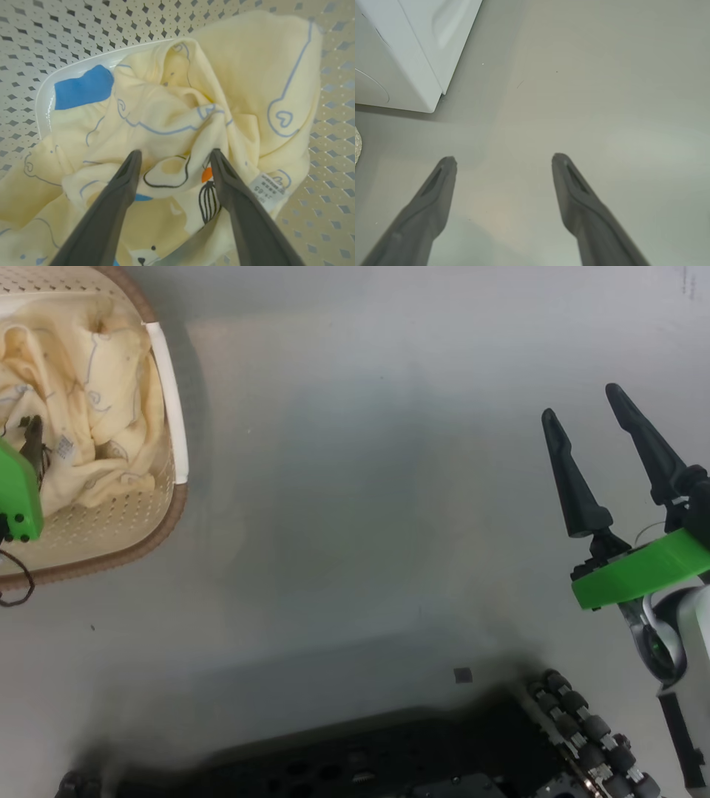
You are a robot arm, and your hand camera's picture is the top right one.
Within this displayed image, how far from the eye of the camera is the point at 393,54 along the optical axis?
268mm

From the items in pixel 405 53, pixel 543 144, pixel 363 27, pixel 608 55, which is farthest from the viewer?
pixel 608 55

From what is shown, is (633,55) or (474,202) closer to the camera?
(474,202)

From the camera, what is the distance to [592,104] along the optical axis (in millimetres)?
415

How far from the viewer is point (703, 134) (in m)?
0.40

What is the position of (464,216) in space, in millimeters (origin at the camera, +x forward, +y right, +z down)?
(322, -91, 113)

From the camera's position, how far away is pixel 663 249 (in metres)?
0.32

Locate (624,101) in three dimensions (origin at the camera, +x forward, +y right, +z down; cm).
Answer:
(42.0, 15.1, -5.2)

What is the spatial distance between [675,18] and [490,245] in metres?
0.55

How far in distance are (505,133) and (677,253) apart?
273 mm

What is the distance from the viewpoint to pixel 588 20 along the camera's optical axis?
51.1cm

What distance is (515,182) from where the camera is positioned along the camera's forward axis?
34.7 centimetres

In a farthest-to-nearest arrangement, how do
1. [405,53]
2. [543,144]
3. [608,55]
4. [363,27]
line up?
[608,55] > [543,144] > [405,53] > [363,27]

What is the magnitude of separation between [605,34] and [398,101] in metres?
0.40

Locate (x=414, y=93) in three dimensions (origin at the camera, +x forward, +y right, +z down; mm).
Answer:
(329, -166, -57)

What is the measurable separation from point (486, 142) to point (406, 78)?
14.5 centimetres

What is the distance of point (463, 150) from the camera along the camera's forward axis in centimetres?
36.5

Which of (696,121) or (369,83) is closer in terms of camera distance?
(369,83)

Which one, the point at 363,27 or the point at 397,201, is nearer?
the point at 363,27

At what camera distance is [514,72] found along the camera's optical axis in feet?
1.44

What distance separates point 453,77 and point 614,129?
0.941 ft

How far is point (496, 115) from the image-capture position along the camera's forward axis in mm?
396

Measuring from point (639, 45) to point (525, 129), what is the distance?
11.13 inches
